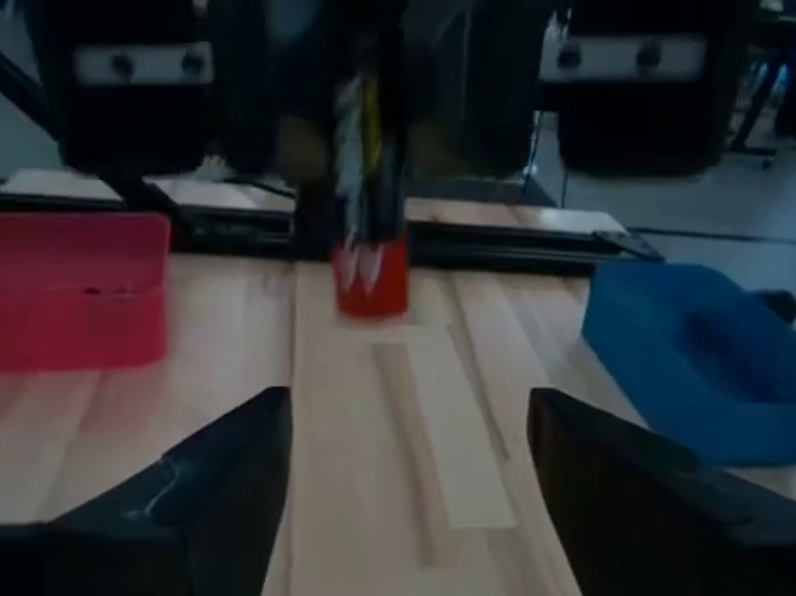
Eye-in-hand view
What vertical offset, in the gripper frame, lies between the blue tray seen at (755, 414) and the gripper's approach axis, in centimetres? Down: 12.7 cm
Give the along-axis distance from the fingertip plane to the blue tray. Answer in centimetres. 21.2 cm
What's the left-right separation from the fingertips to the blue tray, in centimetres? Right: 24.3 cm
